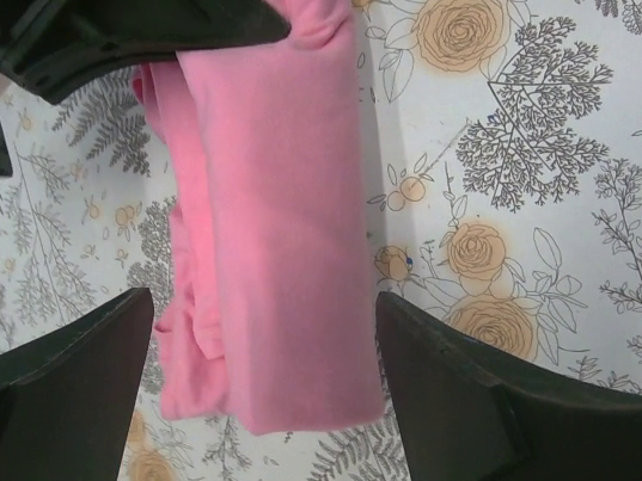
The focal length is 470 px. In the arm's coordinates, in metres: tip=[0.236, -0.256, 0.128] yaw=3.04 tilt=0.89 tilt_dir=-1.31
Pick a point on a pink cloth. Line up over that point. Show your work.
Pink cloth: at (264, 334)
Going straight down, the gripper lands at: (319, 277)
Error right in the picture ≈ -0.020 m
Error up in the picture ≈ -0.024 m
Picture right, in the arm's axes = (cos(yaw), sin(yaw)) = (cos(3.04), sin(3.04)) = (-0.995, 0.101)
Picture up, in the arm's axes = (-sin(yaw), cos(yaw)) = (-0.101, -0.995)
Move = error right * picture right + error up * picture up = -0.020 * (-0.995, 0.101) + (-0.024) * (-0.101, -0.995) = (0.022, 0.022) m
Target = tip + move = (0.236, -0.256) + (0.022, 0.022) = (0.258, -0.234) m
Length of the move = sqrt(0.022^2 + 0.022^2) = 0.031 m
Lined up before the move (within 0.02 m)? 0.031 >= 0.02, so no
